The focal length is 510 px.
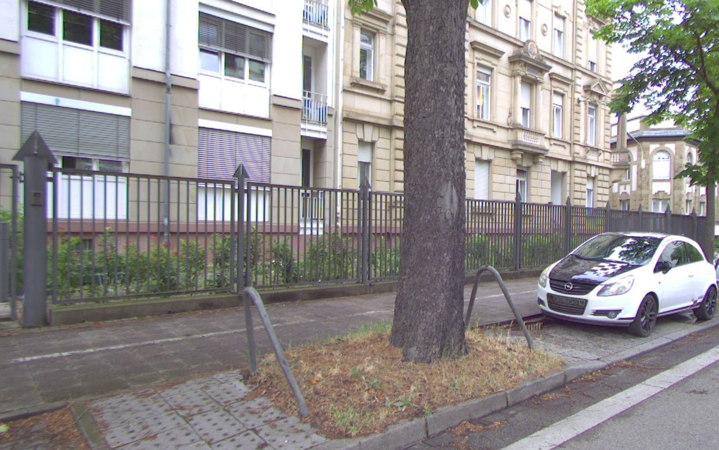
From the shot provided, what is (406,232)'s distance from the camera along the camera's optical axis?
506 cm

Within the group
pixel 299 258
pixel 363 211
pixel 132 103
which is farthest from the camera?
pixel 132 103

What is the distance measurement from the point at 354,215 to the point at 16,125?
7634 mm

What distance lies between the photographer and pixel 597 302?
6.89 m

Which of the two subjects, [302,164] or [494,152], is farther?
[494,152]

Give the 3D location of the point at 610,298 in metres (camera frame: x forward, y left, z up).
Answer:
(6.81, -3.51, -0.99)

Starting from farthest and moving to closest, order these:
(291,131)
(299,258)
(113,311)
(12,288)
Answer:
(291,131)
(299,258)
(113,311)
(12,288)

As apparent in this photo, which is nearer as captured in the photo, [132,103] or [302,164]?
[132,103]

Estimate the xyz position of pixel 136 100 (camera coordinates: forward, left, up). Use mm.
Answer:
(12997, 5433, 2940)

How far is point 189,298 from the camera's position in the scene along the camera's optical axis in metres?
7.77

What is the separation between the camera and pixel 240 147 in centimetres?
1467

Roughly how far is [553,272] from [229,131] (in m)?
10.1

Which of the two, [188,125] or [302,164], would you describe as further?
[302,164]

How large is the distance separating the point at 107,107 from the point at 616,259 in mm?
11740

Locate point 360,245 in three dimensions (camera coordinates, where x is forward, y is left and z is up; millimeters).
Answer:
(9882, -35, -389)

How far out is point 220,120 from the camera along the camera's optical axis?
1426cm

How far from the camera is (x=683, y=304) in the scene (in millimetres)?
7693

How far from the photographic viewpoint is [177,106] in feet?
44.6

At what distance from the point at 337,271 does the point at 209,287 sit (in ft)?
9.35

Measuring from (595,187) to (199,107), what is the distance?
21792 mm

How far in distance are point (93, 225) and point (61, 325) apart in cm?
625

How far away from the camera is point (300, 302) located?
864 centimetres

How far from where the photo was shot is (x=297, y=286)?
918 centimetres
